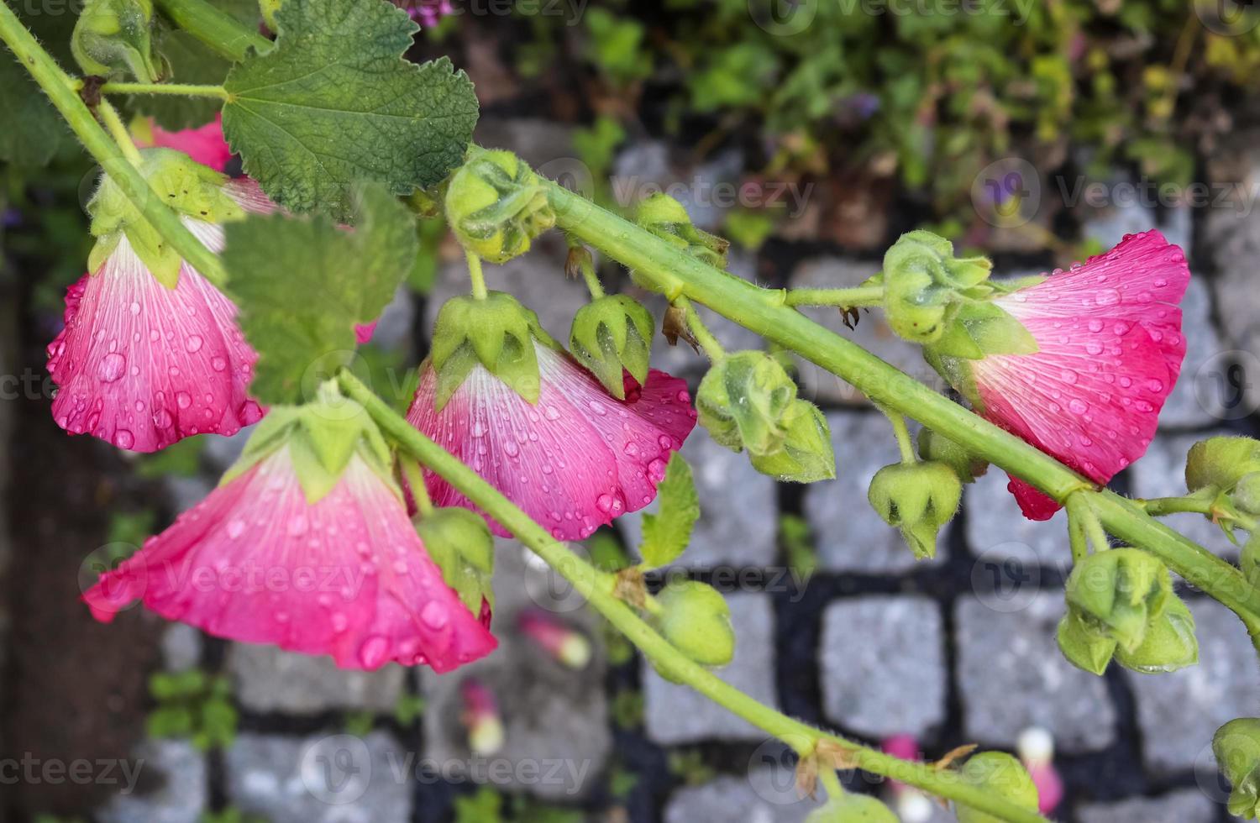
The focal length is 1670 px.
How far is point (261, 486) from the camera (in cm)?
34.5
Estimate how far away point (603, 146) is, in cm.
96.7
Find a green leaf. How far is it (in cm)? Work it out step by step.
Position in the image: (314, 286)
Opposite edges: (254, 395), (390, 196)
Size in the image = √((390 - 254)² + (395 - 196)²) = 241 px
Physical size ≈ 4.7 cm
Distance from the camera = focal length × physical size / size in the image = 1670 × 4.7 / 241 = 32.6 cm
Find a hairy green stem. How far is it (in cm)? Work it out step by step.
Position in the image: (645, 631)
Opposite edges: (338, 374), (1043, 818)
Size in the image = √((1043 - 338)² + (818 - 374)²) = 833 px
Physical size ≈ 17.1 cm
Distance from the camera = focal length × physical size / size in the image = 1670 × 17.1 / 833 = 34.3 cm
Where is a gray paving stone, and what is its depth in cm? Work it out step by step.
Position in the image: (527, 696)
Opposite edges: (522, 789), (532, 555)
Size in the image = √((532 - 522)² + (789 - 555)²) = 234 px
Physical size ≈ 13.2 cm
Distance from the camera = focal length × physical size / size in the image = 1670 × 13.2 / 234 = 94.2 cm
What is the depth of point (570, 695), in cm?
94.8
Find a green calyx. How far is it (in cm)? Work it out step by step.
Position in the image: (319, 442)
Opposite edges: (246, 444), (385, 442)
Size in the image = √((385 - 246)² + (444 - 442)²) = 139 px
Physical size ≈ 2.8 cm
Distance from the camera = focal length × physical size / size in the image = 1670 × 2.8 / 139 = 33.6 cm
